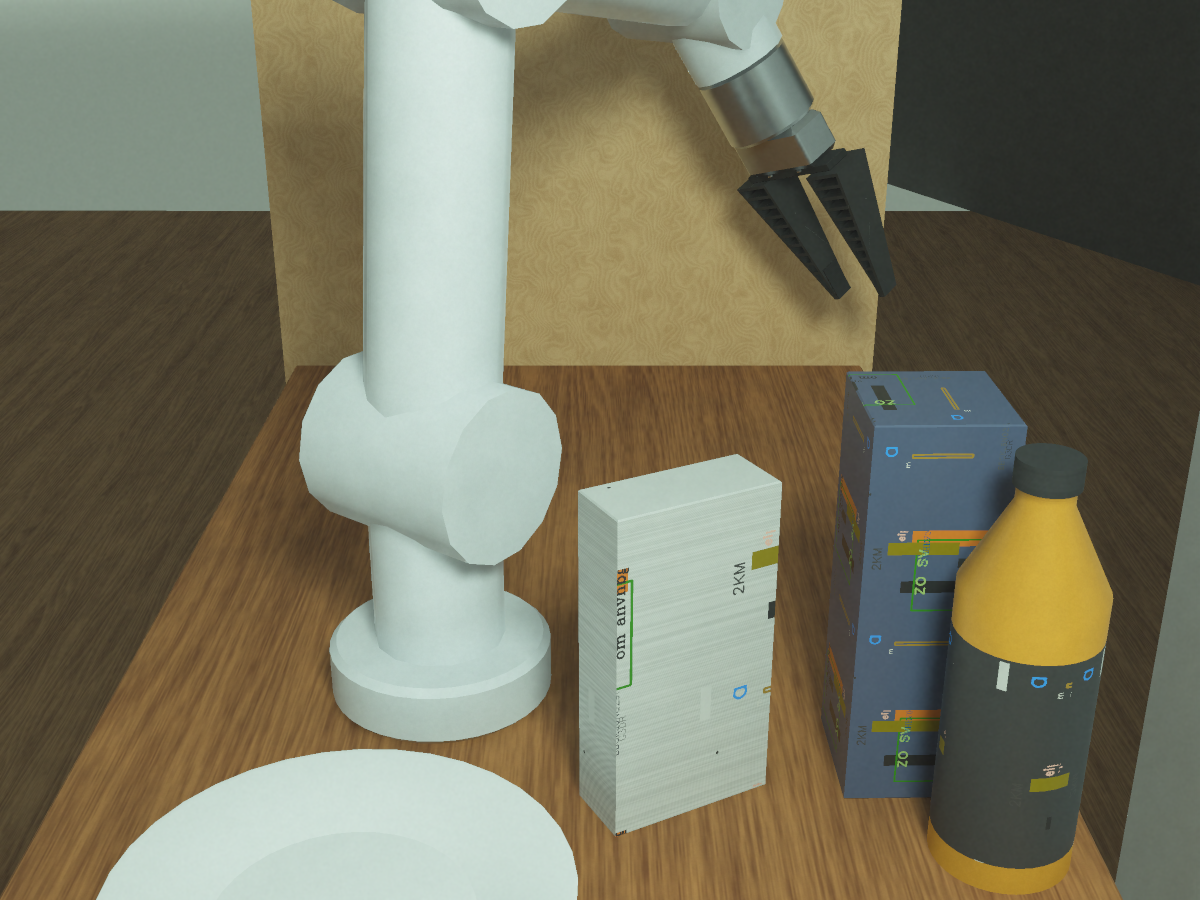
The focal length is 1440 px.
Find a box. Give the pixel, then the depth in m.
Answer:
(675, 638), 0.677 m

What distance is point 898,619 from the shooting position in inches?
27.23

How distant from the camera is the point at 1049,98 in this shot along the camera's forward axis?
4.70m

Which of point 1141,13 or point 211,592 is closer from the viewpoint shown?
point 211,592

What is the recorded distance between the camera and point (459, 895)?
2.169 ft

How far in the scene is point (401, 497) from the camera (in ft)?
2.38

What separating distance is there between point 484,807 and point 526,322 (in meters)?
0.67

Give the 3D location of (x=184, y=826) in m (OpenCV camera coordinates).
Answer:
(-0.198, 0.180, 0.686)

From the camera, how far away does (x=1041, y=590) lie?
0.61m

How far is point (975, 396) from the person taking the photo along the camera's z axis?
2.248 feet

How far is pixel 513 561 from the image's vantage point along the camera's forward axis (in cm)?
97.1

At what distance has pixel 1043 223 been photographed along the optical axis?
15.828 ft

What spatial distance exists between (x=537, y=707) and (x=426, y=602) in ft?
0.31

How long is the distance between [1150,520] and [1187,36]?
1.99 m

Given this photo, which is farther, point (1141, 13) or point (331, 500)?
point (1141, 13)

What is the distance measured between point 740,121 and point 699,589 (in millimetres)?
504

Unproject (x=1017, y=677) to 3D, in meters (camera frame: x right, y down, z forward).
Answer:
(0.181, 0.099, 0.623)

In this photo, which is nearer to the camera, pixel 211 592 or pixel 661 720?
pixel 661 720
